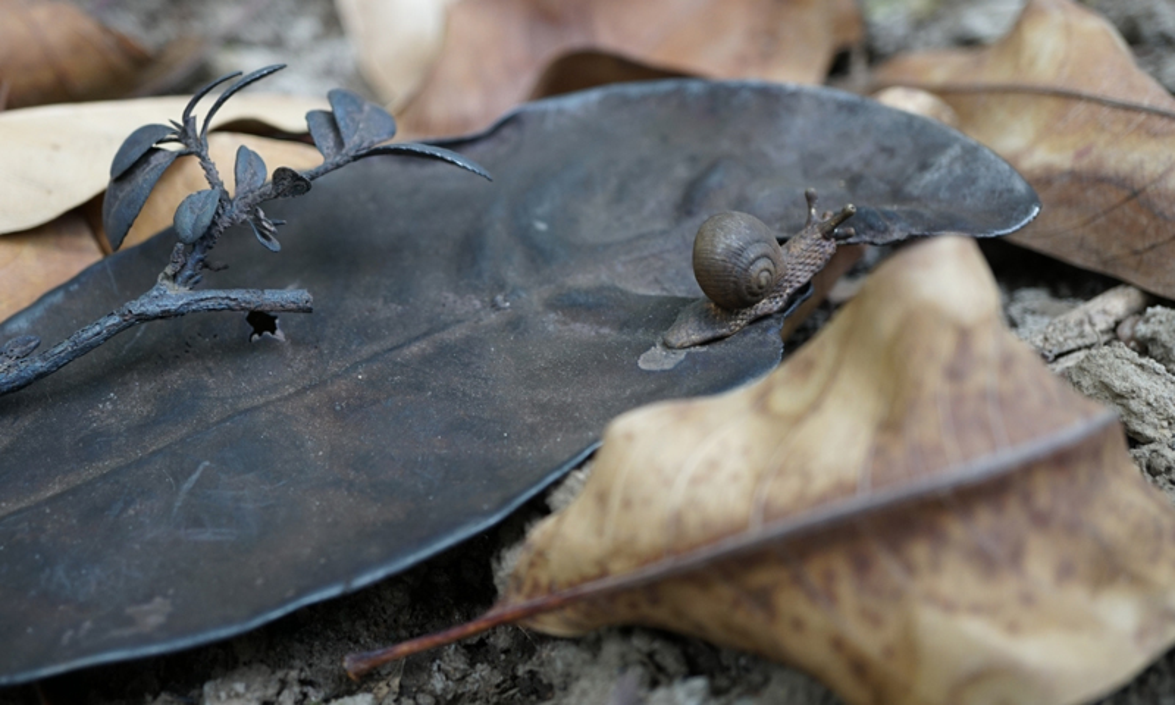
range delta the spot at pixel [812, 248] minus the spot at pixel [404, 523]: 27 millimeters
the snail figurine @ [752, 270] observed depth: 134 millimeters
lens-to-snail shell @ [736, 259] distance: 134 millimeters
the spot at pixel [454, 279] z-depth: 146 millimeters
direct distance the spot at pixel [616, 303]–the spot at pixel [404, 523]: 38 millimeters
